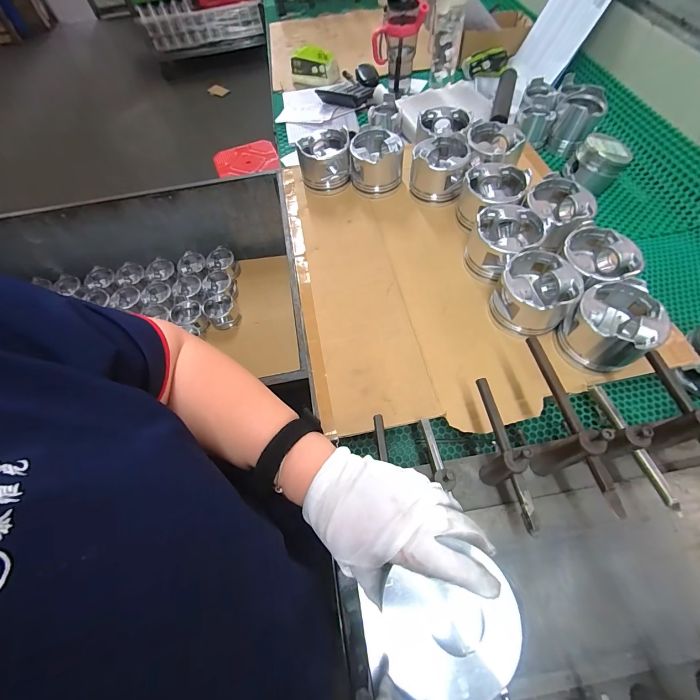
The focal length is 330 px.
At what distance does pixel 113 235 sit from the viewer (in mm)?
1200

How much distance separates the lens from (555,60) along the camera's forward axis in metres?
0.982

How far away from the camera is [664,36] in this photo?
0.794m

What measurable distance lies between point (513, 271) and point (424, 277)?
0.465 ft

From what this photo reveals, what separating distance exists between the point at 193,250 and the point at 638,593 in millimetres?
1482

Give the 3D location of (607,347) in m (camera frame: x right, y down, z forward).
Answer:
(0.330, -0.003, 0.423)

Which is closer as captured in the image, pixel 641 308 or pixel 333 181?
pixel 641 308

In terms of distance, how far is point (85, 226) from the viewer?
115.2cm

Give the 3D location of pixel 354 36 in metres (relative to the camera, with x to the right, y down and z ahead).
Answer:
(0.020, -1.331, 1.403)

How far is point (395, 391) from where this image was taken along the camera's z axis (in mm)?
470

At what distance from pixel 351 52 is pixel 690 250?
4.752 feet

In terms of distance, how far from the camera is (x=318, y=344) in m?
0.519

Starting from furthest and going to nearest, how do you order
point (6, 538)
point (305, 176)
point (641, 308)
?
point (305, 176)
point (641, 308)
point (6, 538)

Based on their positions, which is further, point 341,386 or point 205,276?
point 205,276

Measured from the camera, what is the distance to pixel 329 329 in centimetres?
53.4

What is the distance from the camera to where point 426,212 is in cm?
66.0

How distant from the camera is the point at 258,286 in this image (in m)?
1.307

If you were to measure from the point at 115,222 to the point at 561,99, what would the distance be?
1424 millimetres

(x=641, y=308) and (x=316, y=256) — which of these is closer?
(x=641, y=308)

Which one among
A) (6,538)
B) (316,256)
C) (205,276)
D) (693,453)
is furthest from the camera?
(205,276)

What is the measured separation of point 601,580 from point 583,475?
10.2 cm

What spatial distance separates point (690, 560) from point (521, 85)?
1.253 m

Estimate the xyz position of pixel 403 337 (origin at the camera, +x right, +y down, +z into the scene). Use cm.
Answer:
(8.4, -2.0, 51.8)
